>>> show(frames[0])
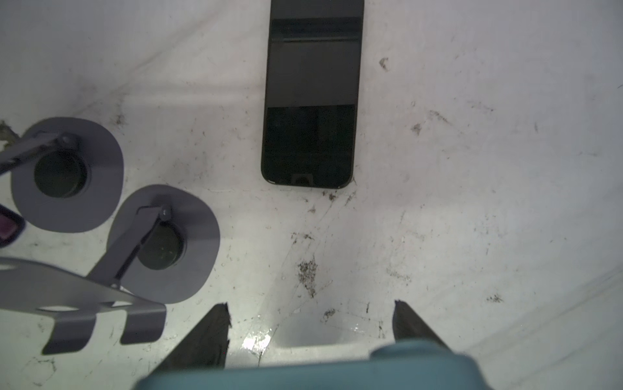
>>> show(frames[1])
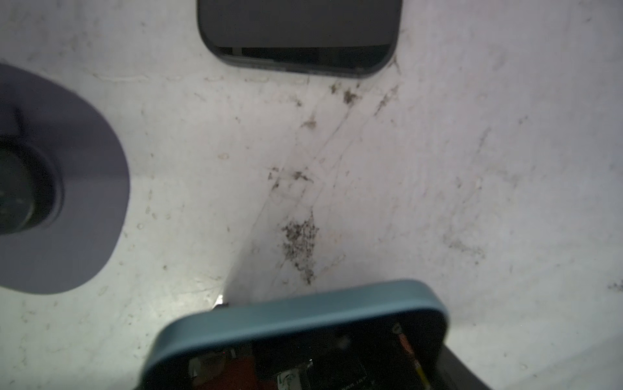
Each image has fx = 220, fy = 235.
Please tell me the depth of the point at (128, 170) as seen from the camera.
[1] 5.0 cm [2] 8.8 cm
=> [2]
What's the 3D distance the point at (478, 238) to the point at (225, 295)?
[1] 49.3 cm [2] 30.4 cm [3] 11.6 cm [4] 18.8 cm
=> [3]
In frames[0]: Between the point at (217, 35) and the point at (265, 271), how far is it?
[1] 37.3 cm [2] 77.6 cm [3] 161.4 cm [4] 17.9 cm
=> [4]
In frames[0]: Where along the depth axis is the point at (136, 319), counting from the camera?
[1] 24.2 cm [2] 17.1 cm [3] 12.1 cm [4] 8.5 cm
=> [3]
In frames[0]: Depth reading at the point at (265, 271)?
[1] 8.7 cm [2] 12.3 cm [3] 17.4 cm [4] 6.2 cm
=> [3]
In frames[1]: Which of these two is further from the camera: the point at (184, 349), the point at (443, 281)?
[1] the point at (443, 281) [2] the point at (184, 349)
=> [1]
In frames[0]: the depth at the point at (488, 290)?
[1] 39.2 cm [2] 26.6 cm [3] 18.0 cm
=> [3]
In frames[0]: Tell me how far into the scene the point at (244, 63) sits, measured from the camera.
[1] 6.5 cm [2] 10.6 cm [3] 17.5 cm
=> [3]
